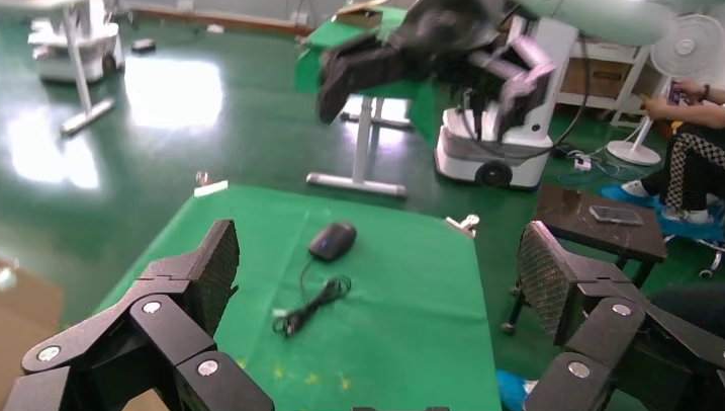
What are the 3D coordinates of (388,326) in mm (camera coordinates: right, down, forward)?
(38, 177, 635)

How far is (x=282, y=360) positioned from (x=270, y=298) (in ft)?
0.36

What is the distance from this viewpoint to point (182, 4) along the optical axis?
13.607 feet

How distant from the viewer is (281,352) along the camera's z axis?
23.23 inches

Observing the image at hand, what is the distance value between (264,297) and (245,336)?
2.79 inches

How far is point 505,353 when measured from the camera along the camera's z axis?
151.0 cm

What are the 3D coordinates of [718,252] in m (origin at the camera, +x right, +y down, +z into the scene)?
(1.512, 0.201, 1.958)

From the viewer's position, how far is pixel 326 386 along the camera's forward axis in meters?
0.55

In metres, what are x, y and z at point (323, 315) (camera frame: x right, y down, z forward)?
(-0.060, 0.164, 0.641)

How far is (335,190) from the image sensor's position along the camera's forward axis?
7.559 feet

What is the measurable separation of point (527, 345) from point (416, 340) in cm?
107.7

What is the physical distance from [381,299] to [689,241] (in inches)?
77.60

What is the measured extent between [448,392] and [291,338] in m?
0.22

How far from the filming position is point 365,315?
2.117 ft

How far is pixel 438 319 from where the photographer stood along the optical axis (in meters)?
0.65

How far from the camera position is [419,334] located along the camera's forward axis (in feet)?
2.06

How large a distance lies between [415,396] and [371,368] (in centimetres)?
6.5

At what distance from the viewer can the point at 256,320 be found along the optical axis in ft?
2.06
